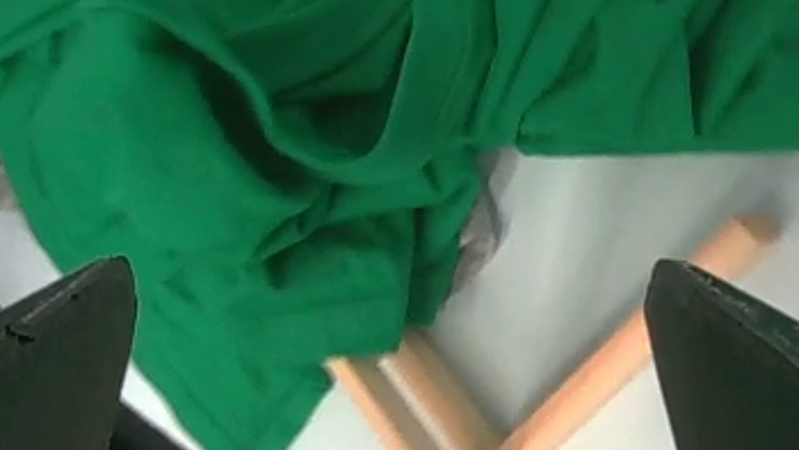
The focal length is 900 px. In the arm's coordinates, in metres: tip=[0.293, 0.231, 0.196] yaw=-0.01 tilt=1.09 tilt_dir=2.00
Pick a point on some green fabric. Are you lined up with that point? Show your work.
Green fabric: at (245, 103)
Where the gripper would land, going straight down: (717, 249)
Error right in the picture: about -0.109 m
Error up in the picture: about 0.045 m
Picture right, in the arm's axes = (cos(yaw), sin(yaw)) = (cos(-0.01), sin(-0.01)) = (1.000, -0.010)
Picture up, in the arm's axes = (-sin(yaw), cos(yaw)) = (0.010, 1.000)
Move = error right * picture right + error up * picture up = -0.109 * (1.000, -0.010) + 0.045 * (0.010, 1.000) = (-0.109, 0.046) m
Goal = tip + move = (0.293, 0.231) + (-0.109, 0.046) = (0.184, 0.277) m
Distance to move = sqrt((-0.109)^2 + 0.046^2) = 0.118 m
Lined up (within 0.02 m)? 0.118 >= 0.02, so no
